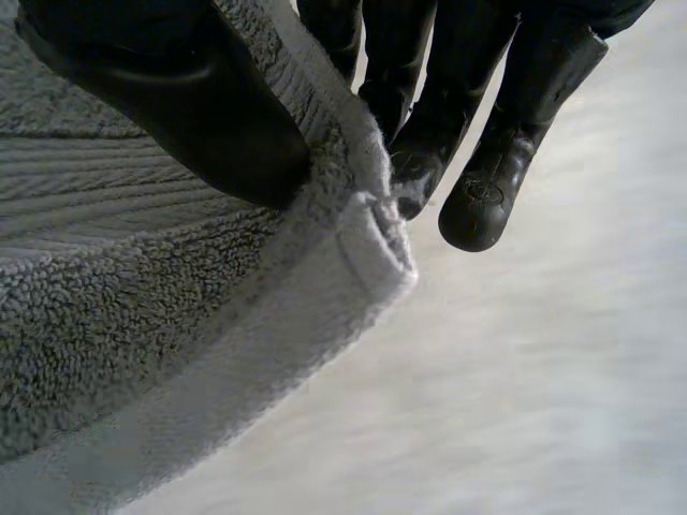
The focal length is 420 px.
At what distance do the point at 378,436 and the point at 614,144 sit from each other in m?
0.619

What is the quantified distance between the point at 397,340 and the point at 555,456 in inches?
12.29

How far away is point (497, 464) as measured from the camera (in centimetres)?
62.1

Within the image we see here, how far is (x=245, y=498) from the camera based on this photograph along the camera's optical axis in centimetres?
54.1

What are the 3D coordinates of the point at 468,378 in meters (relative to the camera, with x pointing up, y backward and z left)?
(-0.183, -0.622, -0.190)

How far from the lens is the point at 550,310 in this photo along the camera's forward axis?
660 mm

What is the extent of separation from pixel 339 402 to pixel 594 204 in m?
0.523

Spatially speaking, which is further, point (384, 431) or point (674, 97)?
point (674, 97)

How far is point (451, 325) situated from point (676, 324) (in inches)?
16.26

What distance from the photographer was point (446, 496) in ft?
1.966

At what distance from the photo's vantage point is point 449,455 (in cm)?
60.6

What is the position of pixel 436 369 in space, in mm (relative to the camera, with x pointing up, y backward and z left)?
(-168, -612, -140)

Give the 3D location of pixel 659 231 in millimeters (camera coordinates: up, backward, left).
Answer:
(39, -715, -547)

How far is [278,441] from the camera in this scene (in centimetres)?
55.7

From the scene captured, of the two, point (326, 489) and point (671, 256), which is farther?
point (671, 256)

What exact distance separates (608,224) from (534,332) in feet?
0.748

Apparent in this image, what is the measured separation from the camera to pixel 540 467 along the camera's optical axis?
0.635m

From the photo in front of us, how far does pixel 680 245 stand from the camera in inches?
28.38

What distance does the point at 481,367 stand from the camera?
62.7 cm

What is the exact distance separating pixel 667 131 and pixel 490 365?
0.532 meters
